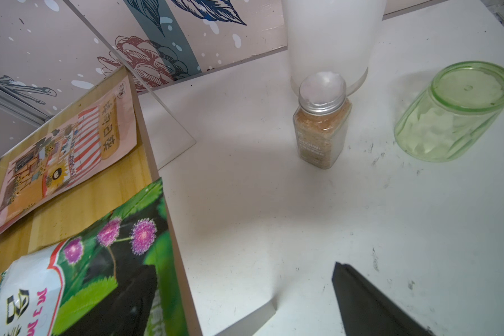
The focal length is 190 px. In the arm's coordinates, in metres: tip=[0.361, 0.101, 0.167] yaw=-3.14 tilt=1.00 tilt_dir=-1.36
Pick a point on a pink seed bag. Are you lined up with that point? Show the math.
Pink seed bag: at (61, 157)
Where the gripper would land, going straight down: (285, 276)
Offset right in the image ≈ -0.196 m
Offset up in the image ≈ 0.096 m
Image right, in the arm's axes = (cos(yaw), sin(yaw)) = (cos(-3.14), sin(-3.14)) = (-1.000, -0.002)
Image up, in the arm's axes = (-sin(yaw), cos(yaw)) = (0.002, -1.000)
Move = offset right · image right + offset up · image up = -0.196 · (-1.000, -0.002) + 0.096 · (0.002, -1.000) = (0.196, -0.096) m
Target = tip + move = (0.361, 0.101) + (0.196, -0.096) = (0.557, 0.005) m
Length of the move = √(0.196² + (-0.096)²) = 0.218 m
Lined up (within 0.02 m)? 0.218 ≥ 0.02, so no
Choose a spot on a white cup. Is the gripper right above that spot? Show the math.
White cup: at (328, 38)
Where the gripper would land, going straight down: (285, 276)
Offset right in the image ≈ 0.083 m
Offset up in the image ≈ 0.219 m
Image right, in the arm's axes = (cos(yaw), sin(yaw)) = (cos(-3.14), sin(-3.14)) = (-1.000, -0.002)
Image up, in the arm's axes = (-sin(yaw), cos(yaw)) = (0.002, -1.000)
Move = offset right · image right + offset up · image up = 0.083 · (-1.000, -0.002) + 0.219 · (0.002, -1.000) = (-0.083, -0.219) m
Target = tip + move = (0.361, 0.101) + (-0.083, -0.219) = (0.278, -0.118) m
Length of the move = √((-0.083)² + (-0.219)²) = 0.234 m
Lined up (within 0.02 m)? 0.234 ≥ 0.02, so no
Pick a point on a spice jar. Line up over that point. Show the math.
Spice jar: at (320, 122)
Where the gripper would land, going straight down: (285, 276)
Offset right in the image ≈ 0.059 m
Offset up in the image ≈ 0.129 m
Image right, in the arm's axes = (cos(yaw), sin(yaw)) = (cos(-3.14), sin(-3.14)) = (-1.000, -0.002)
Image up, in the arm's axes = (-sin(yaw), cos(yaw)) = (0.002, -1.000)
Move = offset right · image right + offset up · image up = 0.059 · (-1.000, -0.002) + 0.129 · (0.002, -1.000) = (-0.059, -0.129) m
Target = tip + move = (0.361, 0.101) + (-0.059, -0.129) = (0.302, -0.028) m
Length of the move = √((-0.059)² + (-0.129)²) = 0.142 m
Lined up before moving (within 0.02 m)? 0.142 ≥ 0.02, so no
